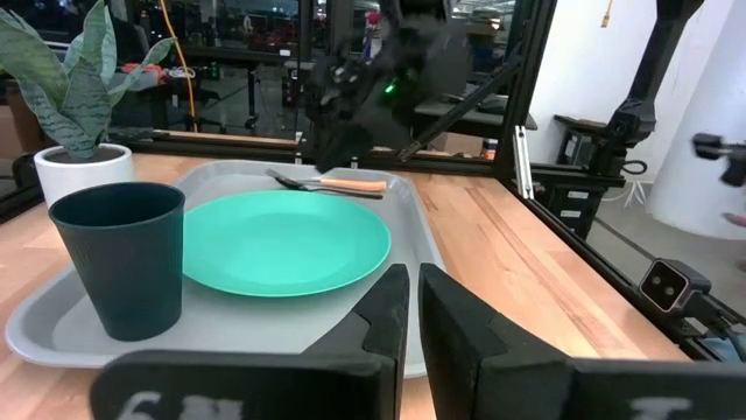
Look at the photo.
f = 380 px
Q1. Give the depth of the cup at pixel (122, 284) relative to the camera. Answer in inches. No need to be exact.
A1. That's 10in.

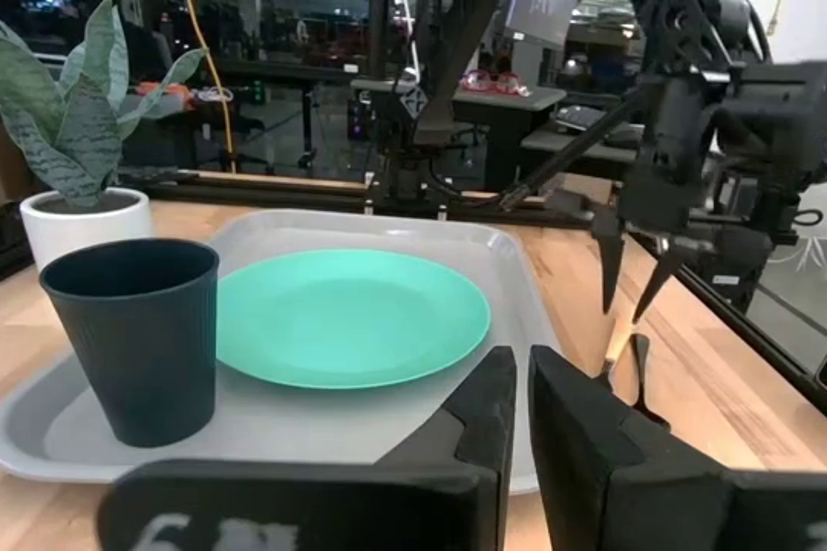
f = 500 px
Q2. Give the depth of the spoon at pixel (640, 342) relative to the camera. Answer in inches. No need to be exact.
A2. That's 19in.

